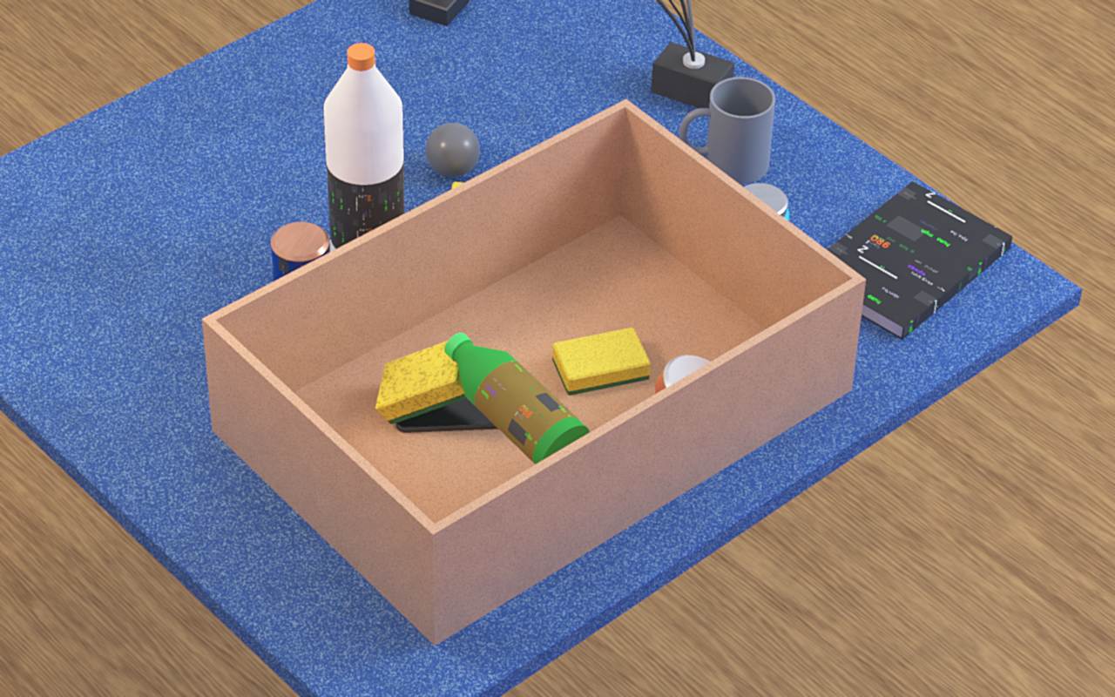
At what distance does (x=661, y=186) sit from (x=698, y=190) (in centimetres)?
7.1

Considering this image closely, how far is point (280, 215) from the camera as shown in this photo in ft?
11.21

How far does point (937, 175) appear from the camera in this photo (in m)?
4.94

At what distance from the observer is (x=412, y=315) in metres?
3.26

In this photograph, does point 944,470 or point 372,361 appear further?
point 944,470

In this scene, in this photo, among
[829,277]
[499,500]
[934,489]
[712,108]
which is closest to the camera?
[499,500]

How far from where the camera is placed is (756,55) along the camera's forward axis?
5175mm

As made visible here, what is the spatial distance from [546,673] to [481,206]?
1.09 meters

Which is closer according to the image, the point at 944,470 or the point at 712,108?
the point at 712,108

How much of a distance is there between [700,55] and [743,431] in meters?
0.65

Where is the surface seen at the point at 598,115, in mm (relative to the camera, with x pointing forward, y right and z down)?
(3298, 48, -270)

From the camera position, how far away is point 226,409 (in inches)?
121.83

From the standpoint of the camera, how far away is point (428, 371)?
312.6 cm

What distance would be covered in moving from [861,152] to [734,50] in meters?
1.69

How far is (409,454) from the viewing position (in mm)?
3130

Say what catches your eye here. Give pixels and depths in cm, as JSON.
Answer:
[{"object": "sponge", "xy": [600, 361], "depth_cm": 320.4}]

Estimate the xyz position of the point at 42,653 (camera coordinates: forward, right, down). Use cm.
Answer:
(412.5, -74.8, 44.3)

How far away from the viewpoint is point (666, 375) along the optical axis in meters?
3.13
